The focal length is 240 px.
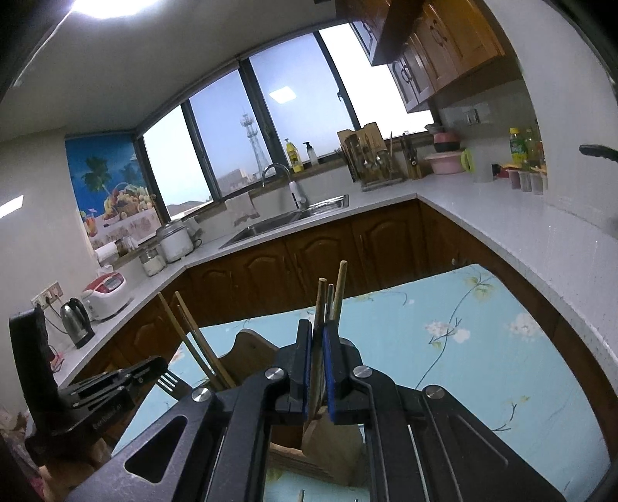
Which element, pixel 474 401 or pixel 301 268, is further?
pixel 301 268

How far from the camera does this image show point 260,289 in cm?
137.4

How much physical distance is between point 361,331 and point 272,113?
1.837 metres

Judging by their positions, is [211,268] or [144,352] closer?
[144,352]

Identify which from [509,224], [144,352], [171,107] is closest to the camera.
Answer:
[509,224]

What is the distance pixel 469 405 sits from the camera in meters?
0.203

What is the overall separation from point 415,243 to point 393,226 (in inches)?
5.94

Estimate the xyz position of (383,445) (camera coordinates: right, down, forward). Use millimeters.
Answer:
(17, 44, 44)

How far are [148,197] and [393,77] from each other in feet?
7.849

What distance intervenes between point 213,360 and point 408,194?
3.549 feet

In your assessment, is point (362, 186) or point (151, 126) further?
point (151, 126)

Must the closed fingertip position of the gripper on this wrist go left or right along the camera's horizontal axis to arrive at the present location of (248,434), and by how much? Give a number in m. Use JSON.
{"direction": "left", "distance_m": 0.018}

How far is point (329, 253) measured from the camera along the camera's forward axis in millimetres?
1224

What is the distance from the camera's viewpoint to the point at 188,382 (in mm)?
416

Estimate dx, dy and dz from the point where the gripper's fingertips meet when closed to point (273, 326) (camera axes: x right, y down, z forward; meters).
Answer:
(-0.092, 0.101, 0.393)

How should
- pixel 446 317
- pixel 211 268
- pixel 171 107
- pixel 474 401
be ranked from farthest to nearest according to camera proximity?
1. pixel 171 107
2. pixel 211 268
3. pixel 446 317
4. pixel 474 401

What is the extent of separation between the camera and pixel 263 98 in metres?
1.554

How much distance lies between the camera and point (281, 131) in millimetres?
1656

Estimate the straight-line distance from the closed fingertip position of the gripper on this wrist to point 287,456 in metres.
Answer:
0.122

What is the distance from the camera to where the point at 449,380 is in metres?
0.250

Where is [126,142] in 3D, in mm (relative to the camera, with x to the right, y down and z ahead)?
(-1871, -1227, 1574)

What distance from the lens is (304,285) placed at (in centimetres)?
132.2

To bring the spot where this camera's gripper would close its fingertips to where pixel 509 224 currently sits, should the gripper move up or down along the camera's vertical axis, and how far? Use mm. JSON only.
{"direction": "up", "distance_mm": 135}

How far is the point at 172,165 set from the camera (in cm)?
184.7

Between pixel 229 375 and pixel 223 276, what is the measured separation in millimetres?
1233

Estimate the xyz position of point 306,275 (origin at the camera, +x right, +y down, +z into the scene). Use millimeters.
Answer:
(-39, 53, 1292)

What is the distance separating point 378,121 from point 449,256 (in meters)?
1.259
